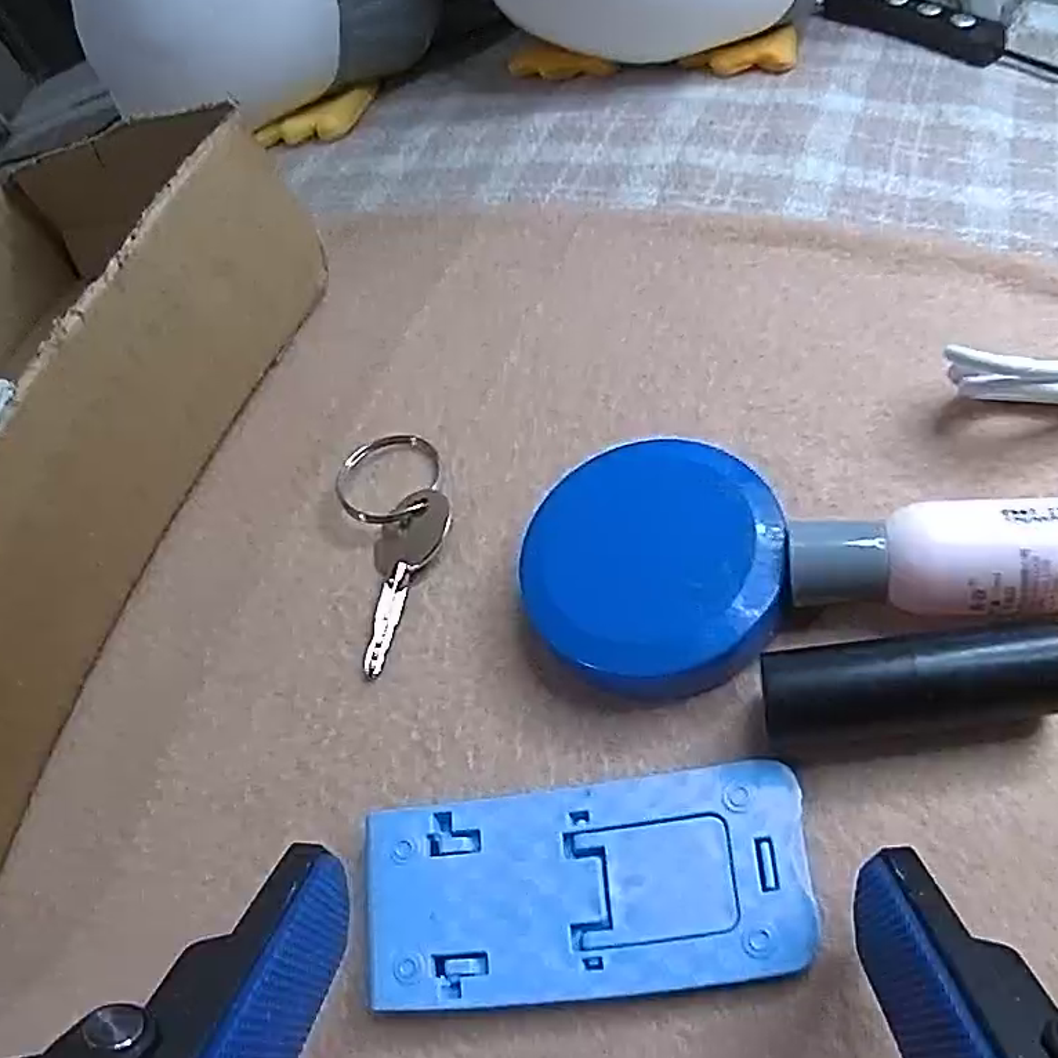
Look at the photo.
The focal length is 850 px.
the black cylinder at (950, 680) depth	12.8 cm
the round blue disc at (651, 562)_width	4.8 cm
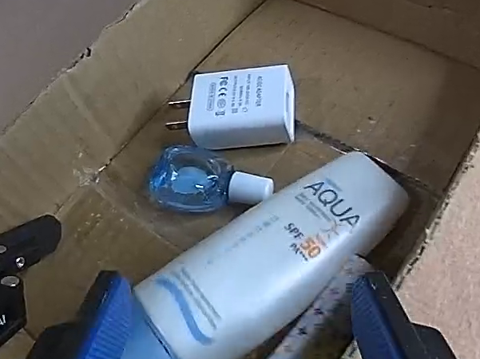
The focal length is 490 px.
the white plug adapter at (239, 106) depth	22.7 cm
the white plug adapter at (239, 106)_width	5.0 cm
